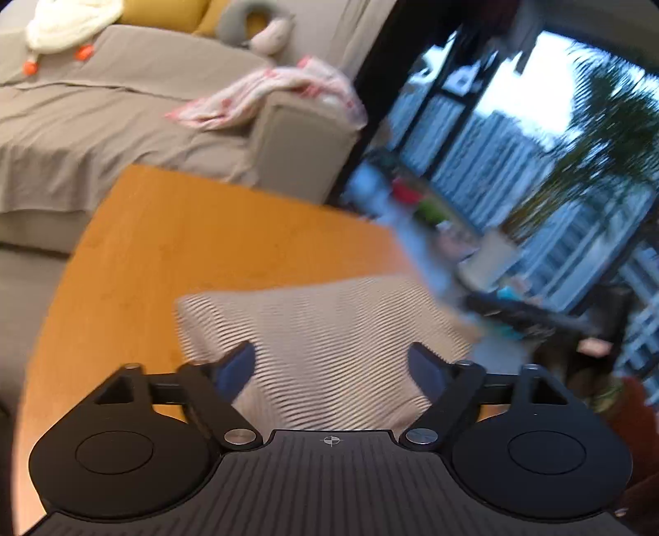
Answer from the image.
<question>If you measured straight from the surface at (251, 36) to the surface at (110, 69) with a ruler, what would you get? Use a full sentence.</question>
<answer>A string stretched from the surface at (251, 36) to the surface at (110, 69) would measure 60.1 centimeters.</answer>
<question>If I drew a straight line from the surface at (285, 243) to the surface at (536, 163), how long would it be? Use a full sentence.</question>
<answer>The direct distance between the surface at (285, 243) and the surface at (536, 163) works out to 230.4 centimeters.</answer>
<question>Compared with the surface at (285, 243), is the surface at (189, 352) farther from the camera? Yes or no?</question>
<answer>no</answer>
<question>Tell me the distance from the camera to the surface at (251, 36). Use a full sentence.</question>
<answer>In this image, the depth of the surface at (251, 36) is roughly 96.2 centimeters.</answer>
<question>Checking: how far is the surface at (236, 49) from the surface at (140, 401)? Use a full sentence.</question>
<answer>distance from the surface at (236, 49) to the surface at (140, 401) is roughly 133.0 centimeters</answer>
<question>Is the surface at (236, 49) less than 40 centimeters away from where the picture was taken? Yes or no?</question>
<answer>no</answer>
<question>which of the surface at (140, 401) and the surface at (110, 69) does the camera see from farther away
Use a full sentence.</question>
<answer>Between the surface at (140, 401) and the surface at (110, 69), the one lying at greater depth is the surface at (110, 69).</answer>
